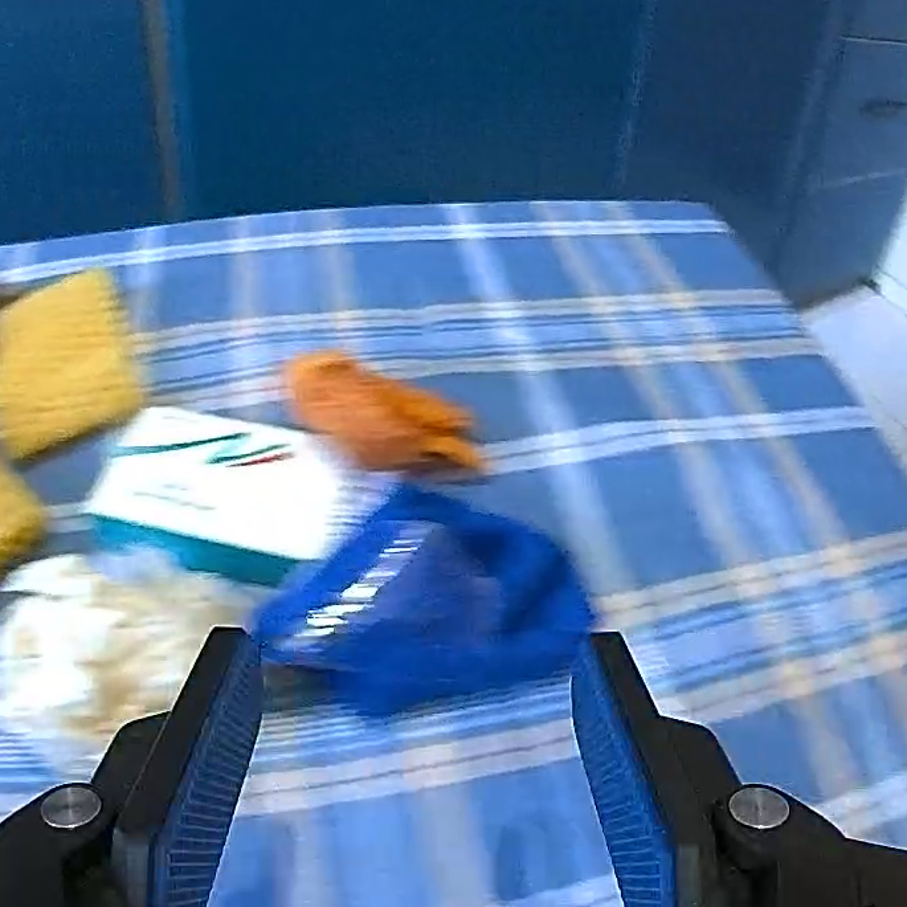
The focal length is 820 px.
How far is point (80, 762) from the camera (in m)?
0.173
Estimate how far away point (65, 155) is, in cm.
52.7
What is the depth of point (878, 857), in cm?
7.0
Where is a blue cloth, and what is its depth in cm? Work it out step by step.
Location: (476, 605)
Edge pixels: (342, 699), (533, 530)
Size in pixels = sqrt((533 - 342)^2 + (699 - 530)^2) = 255 px
Actual size: about 7.1 cm
Depth = focal length * actual size / size in pixels = 820 * 7.1 / 255 = 22.8 cm
